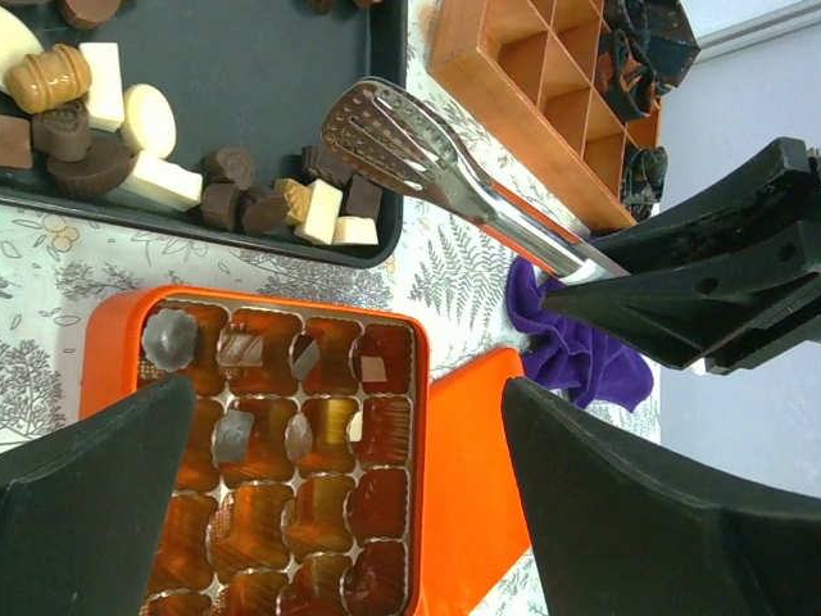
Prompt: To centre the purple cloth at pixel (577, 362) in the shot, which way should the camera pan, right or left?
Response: right

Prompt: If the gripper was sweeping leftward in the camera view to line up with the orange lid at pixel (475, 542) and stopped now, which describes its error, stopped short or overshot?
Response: overshot

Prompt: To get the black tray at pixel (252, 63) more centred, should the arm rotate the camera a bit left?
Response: yes

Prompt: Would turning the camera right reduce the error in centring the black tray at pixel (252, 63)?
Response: no

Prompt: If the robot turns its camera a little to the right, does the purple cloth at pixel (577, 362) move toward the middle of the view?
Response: yes

